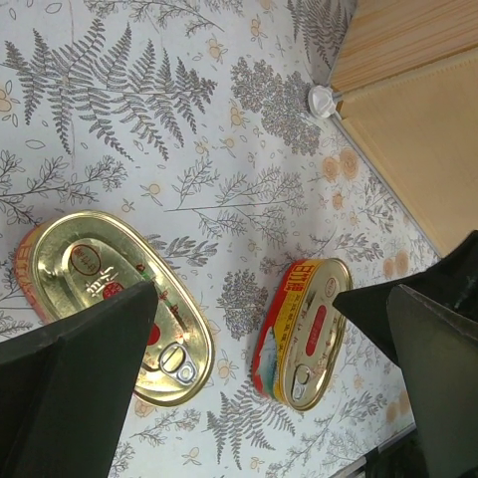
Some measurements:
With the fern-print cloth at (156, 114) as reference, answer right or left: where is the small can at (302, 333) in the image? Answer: right
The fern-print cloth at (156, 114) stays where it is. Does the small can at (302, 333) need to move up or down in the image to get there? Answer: up
